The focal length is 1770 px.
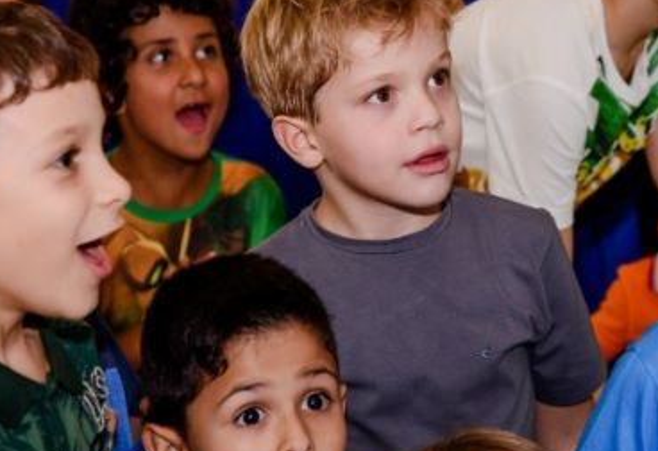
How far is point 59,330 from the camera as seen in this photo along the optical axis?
1.80 m

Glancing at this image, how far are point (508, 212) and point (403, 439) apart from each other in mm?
311

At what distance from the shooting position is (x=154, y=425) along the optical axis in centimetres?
197

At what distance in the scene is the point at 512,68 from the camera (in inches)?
104

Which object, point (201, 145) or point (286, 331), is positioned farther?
point (201, 145)

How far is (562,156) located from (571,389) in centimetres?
49

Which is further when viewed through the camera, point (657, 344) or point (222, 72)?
point (222, 72)

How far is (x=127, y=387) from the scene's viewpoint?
2237 mm

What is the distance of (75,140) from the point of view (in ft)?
5.25

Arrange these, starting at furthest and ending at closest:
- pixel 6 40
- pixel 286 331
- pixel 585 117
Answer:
pixel 585 117 → pixel 286 331 → pixel 6 40

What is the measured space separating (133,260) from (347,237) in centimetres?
72

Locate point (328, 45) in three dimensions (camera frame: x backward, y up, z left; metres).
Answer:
(-2.10, 0.21, 0.00)

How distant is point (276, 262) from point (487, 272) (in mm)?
272

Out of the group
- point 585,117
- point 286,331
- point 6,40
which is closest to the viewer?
point 6,40

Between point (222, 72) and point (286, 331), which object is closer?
point (286, 331)

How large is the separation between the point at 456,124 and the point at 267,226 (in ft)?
2.76

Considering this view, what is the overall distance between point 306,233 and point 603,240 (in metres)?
1.41

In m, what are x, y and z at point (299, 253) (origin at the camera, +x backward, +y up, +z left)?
(-2.15, -0.03, 0.04)

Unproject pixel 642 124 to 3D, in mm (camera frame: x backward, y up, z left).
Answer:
(-2712, 155, -481)

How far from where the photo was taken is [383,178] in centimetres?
207

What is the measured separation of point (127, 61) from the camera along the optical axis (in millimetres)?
2902

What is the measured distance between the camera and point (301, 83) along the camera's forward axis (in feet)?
6.98

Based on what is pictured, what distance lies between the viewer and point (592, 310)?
11.6ft
